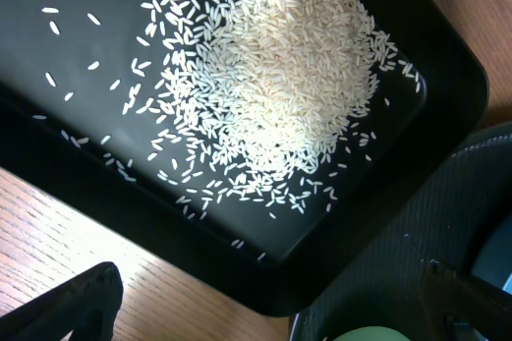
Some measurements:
1. To aim the TCP right at the rice @ (280,81), is that up or down in the image?
up
2. With 20 centimetres more along my pointing direction, would I still be short of the rice @ (280,81)?
no
3. What lateral offset separates the rice @ (280,81) from the gripper's fingertips (centimeters)? Just the number. Positive means right.
0.5
